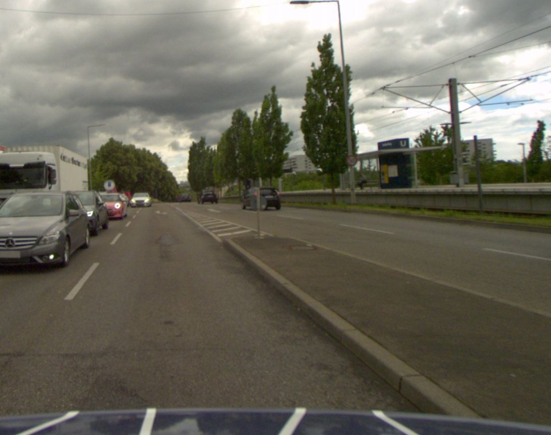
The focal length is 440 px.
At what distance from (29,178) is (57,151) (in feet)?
5.83

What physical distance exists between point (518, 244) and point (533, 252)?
4.55ft

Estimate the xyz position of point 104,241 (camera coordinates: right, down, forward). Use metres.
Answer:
(-5.31, 0.78, 13.02)

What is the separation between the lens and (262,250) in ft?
34.1

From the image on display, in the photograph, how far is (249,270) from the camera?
8.44m

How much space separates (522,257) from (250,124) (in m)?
34.4

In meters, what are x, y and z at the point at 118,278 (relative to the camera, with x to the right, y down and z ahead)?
(-2.89, 1.15, 7.76)

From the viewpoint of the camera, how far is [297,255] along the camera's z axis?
9900 millimetres

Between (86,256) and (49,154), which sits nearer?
(86,256)

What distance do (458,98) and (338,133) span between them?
733cm

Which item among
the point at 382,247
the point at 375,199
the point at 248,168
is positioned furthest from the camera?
the point at 248,168

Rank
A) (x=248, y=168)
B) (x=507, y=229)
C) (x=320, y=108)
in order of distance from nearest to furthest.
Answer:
(x=507, y=229) → (x=320, y=108) → (x=248, y=168)

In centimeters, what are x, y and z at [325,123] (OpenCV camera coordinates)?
(259, -545, 2707)

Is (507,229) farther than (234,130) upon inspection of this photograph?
No

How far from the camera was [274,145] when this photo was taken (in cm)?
3738

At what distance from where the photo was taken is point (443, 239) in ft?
44.0

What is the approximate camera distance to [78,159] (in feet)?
72.2

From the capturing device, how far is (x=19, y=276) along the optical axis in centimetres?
764

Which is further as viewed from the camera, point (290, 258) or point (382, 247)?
point (382, 247)

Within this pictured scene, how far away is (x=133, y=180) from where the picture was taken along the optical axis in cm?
7225

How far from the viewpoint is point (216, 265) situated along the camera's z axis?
919cm

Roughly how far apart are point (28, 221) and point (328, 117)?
21.2 metres

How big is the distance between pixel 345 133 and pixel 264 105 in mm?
12838
